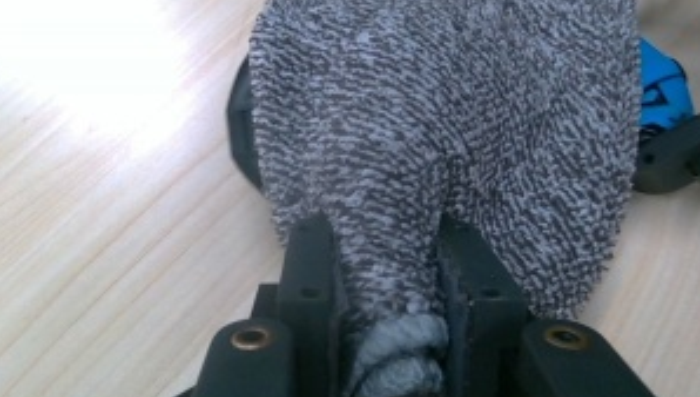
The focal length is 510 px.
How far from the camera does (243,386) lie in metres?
0.061

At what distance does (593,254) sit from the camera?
110 millimetres

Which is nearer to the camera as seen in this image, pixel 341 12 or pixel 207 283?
pixel 341 12

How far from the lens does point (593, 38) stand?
12.8 centimetres

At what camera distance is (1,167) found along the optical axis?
199mm

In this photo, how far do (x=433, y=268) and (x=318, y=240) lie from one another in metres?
0.022

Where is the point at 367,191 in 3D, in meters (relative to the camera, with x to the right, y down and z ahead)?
(0.003, -0.001, 0.098)

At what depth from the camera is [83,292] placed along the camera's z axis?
6.56 inches

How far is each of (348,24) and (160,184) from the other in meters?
0.101

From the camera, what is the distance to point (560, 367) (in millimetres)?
65

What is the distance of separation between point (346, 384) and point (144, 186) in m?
0.135

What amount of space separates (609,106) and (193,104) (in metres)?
0.154

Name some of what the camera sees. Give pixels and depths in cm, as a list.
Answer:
- grey knitted cloth [445, 97]: 10.8 cm
- car [663, 90]: 17.1 cm

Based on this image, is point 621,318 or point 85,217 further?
point 85,217

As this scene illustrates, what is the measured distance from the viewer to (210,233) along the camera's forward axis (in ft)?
0.576

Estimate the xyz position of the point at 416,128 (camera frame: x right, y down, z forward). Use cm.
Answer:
(1.3, -1.4, 10.3)

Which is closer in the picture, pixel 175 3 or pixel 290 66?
pixel 290 66

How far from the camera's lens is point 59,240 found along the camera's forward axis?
0.178 metres
